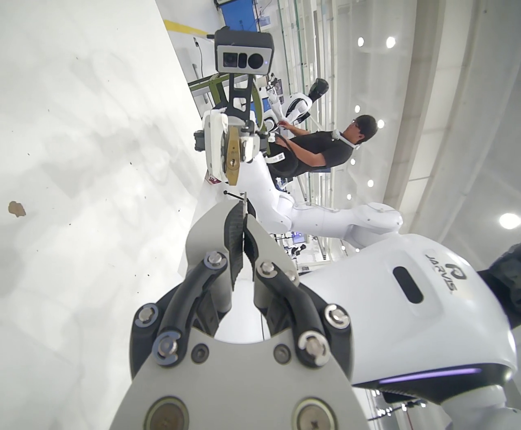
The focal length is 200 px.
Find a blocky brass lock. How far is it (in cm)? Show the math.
Position in the image: (233, 156)
Edges: (232, 126), (232, 185)
Span in pixels = 185 - 126 = 59 px
Physical span ≈ 5.3 cm
Distance = focal length · physical span / span in pixels = 200 · 5.3 / 59 = 18.0 cm
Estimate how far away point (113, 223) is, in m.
0.246
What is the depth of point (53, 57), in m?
0.189
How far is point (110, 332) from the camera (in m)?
0.212
